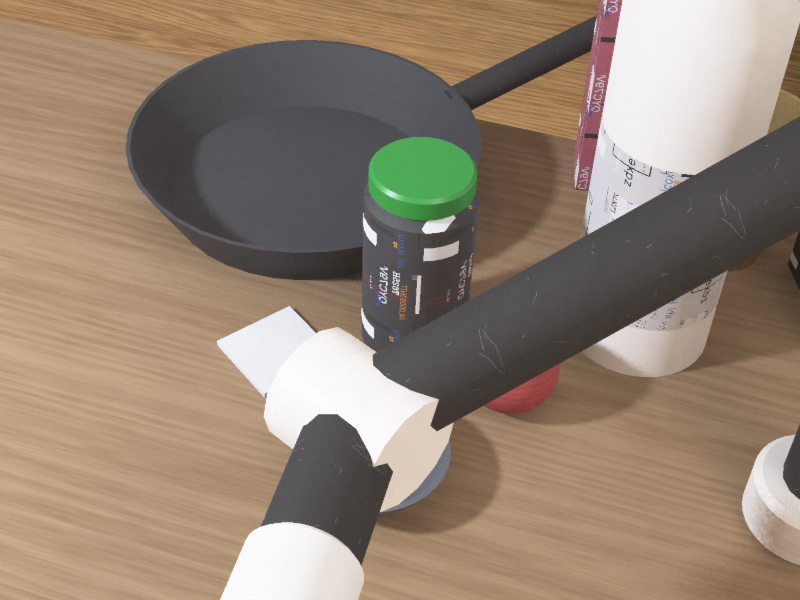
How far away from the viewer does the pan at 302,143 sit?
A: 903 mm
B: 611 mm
A

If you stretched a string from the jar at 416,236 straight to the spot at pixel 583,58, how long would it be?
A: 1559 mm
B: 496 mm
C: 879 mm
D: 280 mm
A

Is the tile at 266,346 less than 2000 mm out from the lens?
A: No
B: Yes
B

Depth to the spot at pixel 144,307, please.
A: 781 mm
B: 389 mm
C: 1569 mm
A

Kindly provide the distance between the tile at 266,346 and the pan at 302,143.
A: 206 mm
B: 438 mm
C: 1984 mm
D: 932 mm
A

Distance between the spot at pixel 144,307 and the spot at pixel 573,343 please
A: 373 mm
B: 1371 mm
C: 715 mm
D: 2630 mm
A

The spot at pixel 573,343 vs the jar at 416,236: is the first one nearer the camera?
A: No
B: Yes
B

